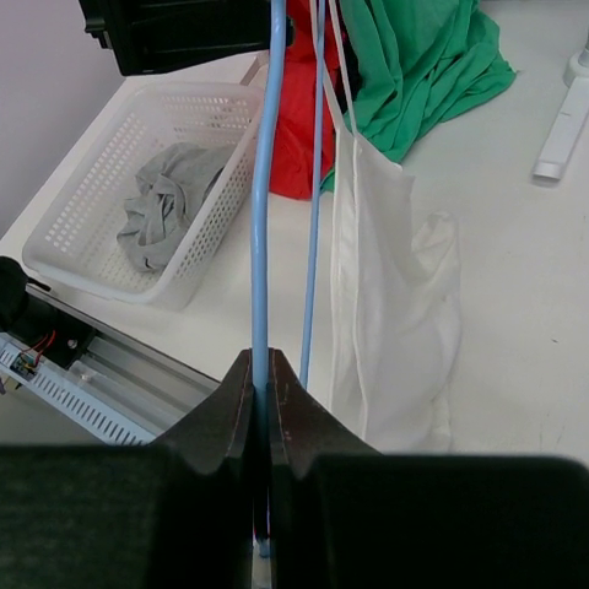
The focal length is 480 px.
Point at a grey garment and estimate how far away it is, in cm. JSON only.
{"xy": [178, 178], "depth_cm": 66.8}
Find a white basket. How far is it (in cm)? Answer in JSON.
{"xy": [74, 248], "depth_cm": 72.3}
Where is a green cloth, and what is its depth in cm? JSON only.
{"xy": [431, 61], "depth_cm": 63.0}
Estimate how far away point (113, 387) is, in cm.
62.8
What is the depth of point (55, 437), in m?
0.627
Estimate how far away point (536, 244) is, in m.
0.529
